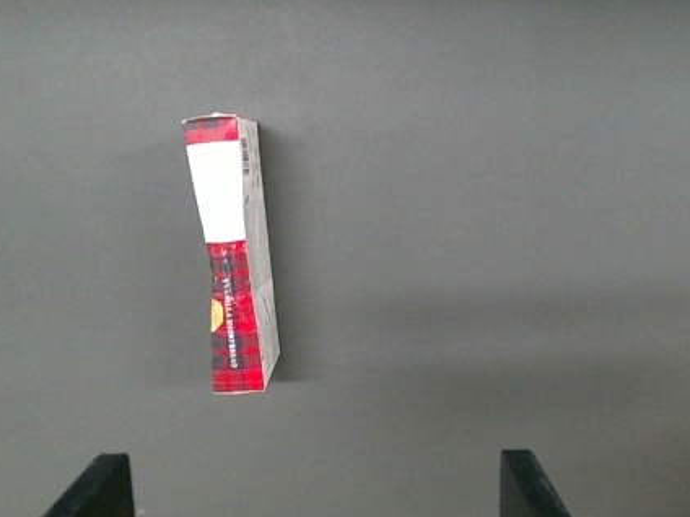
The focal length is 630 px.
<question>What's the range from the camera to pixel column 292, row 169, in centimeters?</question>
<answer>Maybe 52.1 centimeters.</answer>
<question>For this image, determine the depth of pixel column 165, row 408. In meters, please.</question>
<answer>I'd say 0.565 meters.</answer>
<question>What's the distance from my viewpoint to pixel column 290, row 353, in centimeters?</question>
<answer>That's 56.0 centimeters.</answer>
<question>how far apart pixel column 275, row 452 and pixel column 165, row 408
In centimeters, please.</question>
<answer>They're about 10.6 centimeters apart.</answer>
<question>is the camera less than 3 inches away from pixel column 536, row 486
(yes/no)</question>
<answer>no</answer>
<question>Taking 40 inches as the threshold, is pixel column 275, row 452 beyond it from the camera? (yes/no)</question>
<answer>no</answer>
